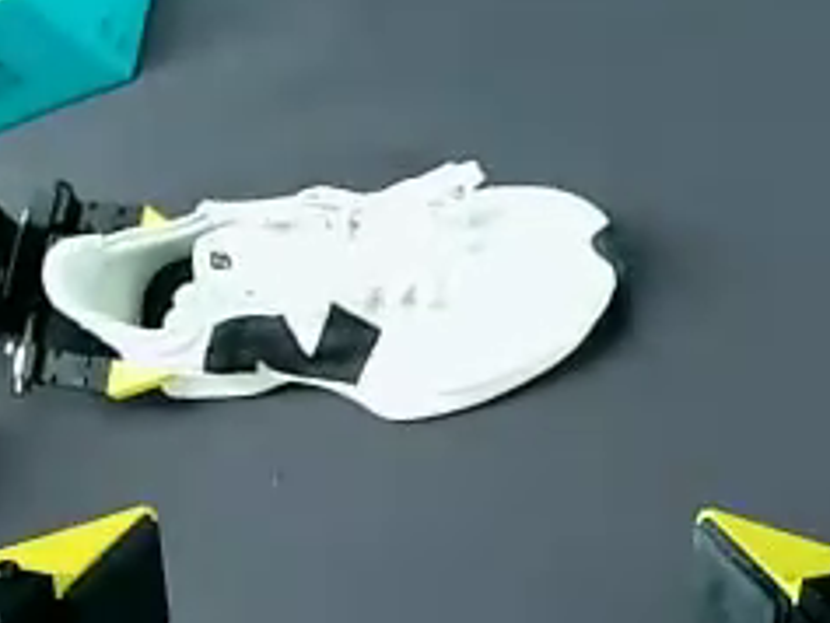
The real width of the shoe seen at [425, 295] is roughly 10.5 cm.
